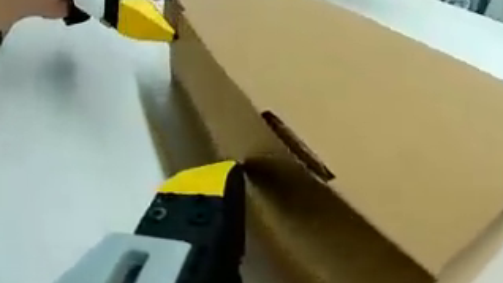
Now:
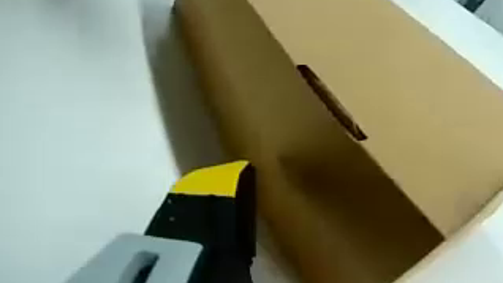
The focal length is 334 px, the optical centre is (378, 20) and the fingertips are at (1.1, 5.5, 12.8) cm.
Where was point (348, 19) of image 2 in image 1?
[327, 58]
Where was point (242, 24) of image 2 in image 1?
[216, 86]
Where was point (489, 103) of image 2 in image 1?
[498, 108]
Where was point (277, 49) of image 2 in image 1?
[244, 107]
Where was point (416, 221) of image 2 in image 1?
[404, 262]
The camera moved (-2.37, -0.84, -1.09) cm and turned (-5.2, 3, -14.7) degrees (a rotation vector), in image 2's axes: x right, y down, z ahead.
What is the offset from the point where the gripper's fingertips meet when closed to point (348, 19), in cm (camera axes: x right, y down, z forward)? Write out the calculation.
In image 1: (327, 58)
Lens distortion: small
Without the rotation = (327, 58) rotated by (5.2, -3, 14.7) degrees = (305, 12)
Parallax in x = 305 - 348 = -43 px
Pixels from centre = 305 - 378 = -73 px
Depth = (focal length · move right - pixels from centre · move ahead) / parallax = (334 · (-2.37) - (-73) · (-1.09)) / (-43) = (-791.58 - 79.57) / (-43) = -871.15 / (-43) = 20.3 cm
Right of the camera = (x - centre x) · depth / focal length = (348 - 378) · 20.3 / 334 = -1.8 cm
Down from the camera = (y - centre y) · depth / focal length = (19 - 20) · 20.3 / 334 = -0.1 cm
Offset = (right, down, depth) - fingertips = (-1.8, -0.1, 20.3) - (1.1, 5.5, 12.8) = (-2.9, -5.6, 7.5) cm
Would closing now pinch that exact spot? no
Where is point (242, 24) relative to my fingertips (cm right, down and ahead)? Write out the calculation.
In image 1: (216, 86)
Lens distortion: too large to triangulate
Depth ≈ 16.2 cm
Right of the camera ≈ -7.0 cm
Down from the camera ≈ 0.2 cm
Offset = (right, down, depth) - fingertips = (-7.0, 0.2, 16.2) - (1.1, 5.5, 12.8) = (-8.1, -5.3, 3.4) cm
Would closing now pinch that exact spot? no
